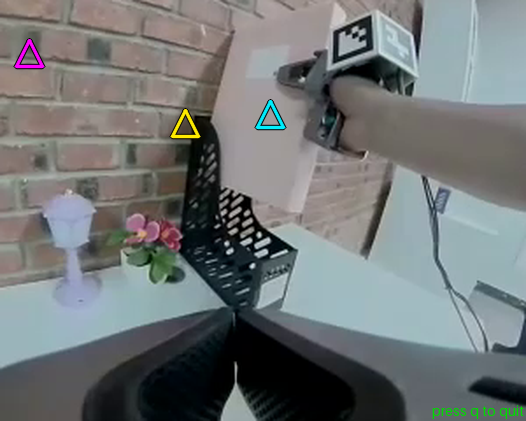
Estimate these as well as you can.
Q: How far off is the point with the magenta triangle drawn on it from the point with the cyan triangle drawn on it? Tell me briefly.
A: Estimated: 38.6 centimeters.
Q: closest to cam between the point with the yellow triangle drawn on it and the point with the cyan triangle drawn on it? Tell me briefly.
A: Looks like the point with the cyan triangle drawn on it.
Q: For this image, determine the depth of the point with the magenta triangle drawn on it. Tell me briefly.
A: Around 24.8 centimeters.
